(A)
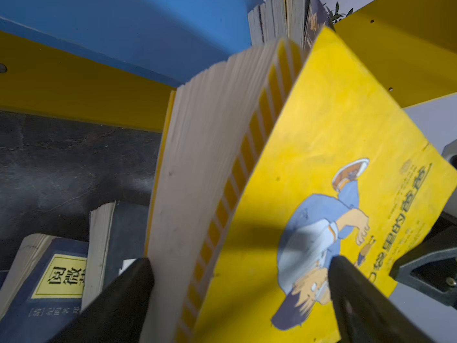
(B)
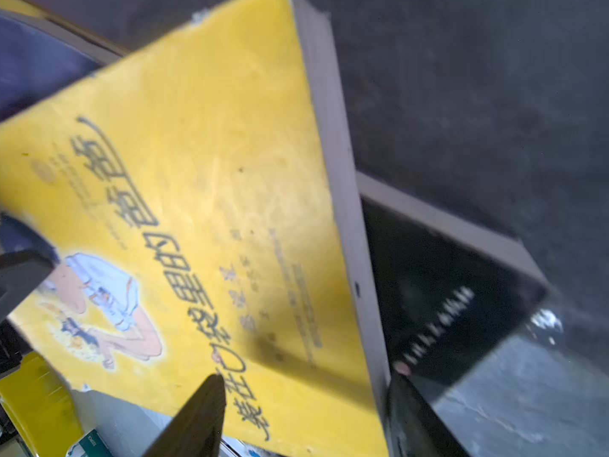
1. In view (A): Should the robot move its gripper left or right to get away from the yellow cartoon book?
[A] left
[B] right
A
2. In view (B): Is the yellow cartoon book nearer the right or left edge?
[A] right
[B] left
B
